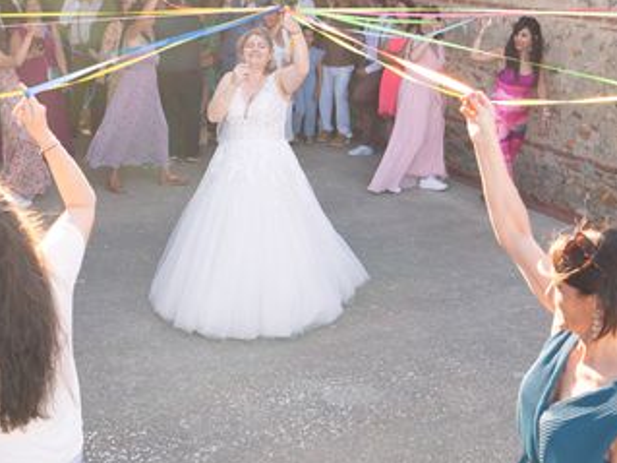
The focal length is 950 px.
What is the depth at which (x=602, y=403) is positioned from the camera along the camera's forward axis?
222cm

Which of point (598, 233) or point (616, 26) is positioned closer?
point (598, 233)

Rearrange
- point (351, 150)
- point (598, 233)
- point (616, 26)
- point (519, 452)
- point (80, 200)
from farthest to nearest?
1. point (351, 150)
2. point (616, 26)
3. point (519, 452)
4. point (80, 200)
5. point (598, 233)

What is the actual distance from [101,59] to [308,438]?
5.49 m

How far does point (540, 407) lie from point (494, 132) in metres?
0.78

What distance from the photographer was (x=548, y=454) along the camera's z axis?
233cm

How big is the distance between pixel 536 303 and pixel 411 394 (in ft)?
5.67

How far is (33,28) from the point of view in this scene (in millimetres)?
8347

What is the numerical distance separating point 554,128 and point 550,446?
695 cm

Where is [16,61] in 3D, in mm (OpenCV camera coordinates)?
(-2523, -1476, 7995)

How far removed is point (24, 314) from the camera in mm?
2444

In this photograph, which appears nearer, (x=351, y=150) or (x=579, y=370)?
(x=579, y=370)

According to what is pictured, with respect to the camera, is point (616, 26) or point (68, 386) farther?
point (616, 26)

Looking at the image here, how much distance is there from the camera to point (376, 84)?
33.7 feet

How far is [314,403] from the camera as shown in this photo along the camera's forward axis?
16.7 feet

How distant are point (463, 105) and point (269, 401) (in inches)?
107

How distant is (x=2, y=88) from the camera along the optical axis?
803cm

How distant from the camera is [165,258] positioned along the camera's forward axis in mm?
6317

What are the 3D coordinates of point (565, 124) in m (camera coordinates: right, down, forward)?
(2.27, -0.95, 8.80)

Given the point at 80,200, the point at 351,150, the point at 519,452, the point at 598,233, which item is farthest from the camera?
the point at 351,150

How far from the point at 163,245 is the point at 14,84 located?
2.08m

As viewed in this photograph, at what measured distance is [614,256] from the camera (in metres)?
2.29

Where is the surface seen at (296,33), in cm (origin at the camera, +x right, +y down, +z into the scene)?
(-8, -122, 590)
